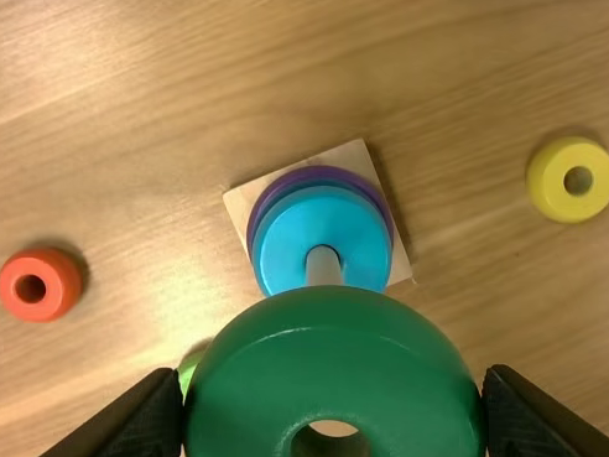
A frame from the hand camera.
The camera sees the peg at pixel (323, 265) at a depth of 19 centimeters.
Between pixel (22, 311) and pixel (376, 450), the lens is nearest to pixel (376, 450).
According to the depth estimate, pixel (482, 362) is 31 centimeters from the camera.
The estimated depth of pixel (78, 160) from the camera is 28 centimeters.
